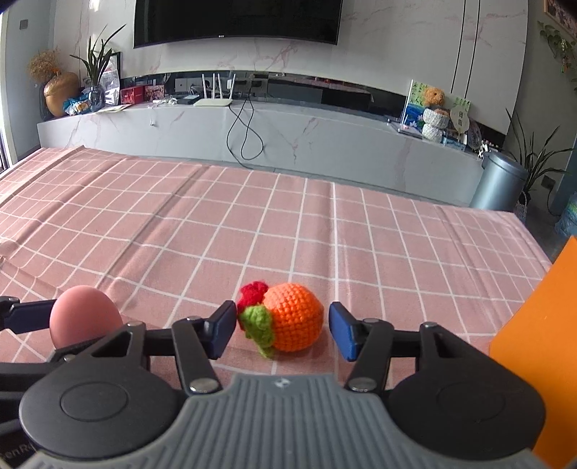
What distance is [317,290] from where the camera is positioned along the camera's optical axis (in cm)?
20.7

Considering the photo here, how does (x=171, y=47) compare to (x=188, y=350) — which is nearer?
(x=188, y=350)

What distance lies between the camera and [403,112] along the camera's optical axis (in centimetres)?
129.9

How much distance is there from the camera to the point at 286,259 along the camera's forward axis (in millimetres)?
232

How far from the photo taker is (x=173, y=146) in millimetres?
1361

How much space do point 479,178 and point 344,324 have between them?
155.6 centimetres

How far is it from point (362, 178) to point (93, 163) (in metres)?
1.217

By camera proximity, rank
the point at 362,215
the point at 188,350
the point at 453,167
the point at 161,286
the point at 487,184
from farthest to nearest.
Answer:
the point at 453,167, the point at 487,184, the point at 362,215, the point at 161,286, the point at 188,350

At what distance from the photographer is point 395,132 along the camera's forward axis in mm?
1169

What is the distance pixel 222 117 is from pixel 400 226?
3.993 feet

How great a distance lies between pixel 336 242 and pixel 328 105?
1344 mm

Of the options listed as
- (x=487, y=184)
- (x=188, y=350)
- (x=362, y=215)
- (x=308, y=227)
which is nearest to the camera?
(x=188, y=350)

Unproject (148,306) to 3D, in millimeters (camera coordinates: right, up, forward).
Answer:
(-101, -46, 176)

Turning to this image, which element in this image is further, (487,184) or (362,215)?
(487,184)

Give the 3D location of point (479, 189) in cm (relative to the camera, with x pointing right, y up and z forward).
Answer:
(101.0, 28.2, 112.1)

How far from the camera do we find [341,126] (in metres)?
1.185

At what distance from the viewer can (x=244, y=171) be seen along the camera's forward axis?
365 mm

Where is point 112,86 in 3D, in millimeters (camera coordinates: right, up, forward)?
(-1208, 1097, 1345)

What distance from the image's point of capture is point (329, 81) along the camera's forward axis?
1.274 m

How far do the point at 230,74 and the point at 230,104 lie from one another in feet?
0.832

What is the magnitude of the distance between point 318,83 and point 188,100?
72.6 cm

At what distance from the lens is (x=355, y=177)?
4.360ft

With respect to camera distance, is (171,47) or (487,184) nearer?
(487,184)
